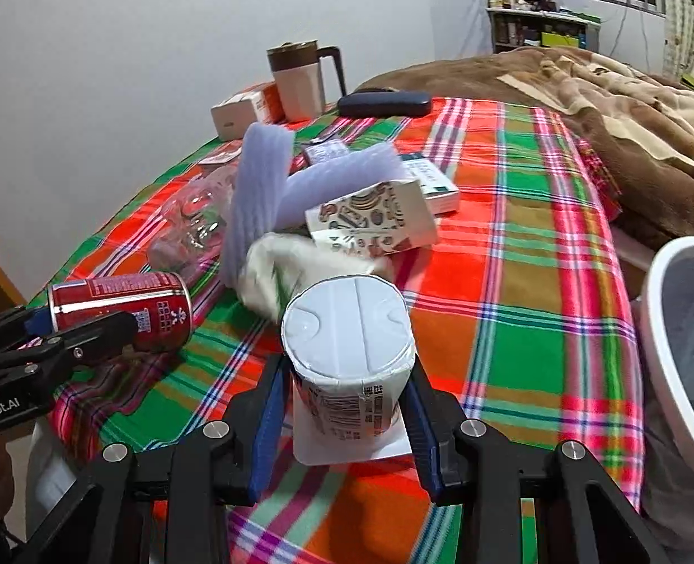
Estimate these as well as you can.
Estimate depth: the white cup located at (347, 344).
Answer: 107 mm.
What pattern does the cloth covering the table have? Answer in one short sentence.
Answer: The cloth has a plaid pattern, mainly in red and green.
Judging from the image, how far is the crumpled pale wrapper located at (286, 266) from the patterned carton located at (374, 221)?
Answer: 64 mm.
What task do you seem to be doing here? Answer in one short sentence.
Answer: I seem to be clearing a cluttered table by picking up items such as used packaging.
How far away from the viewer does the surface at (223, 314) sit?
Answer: 233 mm.
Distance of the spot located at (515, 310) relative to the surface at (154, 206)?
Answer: 425 mm.
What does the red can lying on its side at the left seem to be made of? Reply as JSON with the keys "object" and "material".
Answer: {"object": "red can", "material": "metal"}
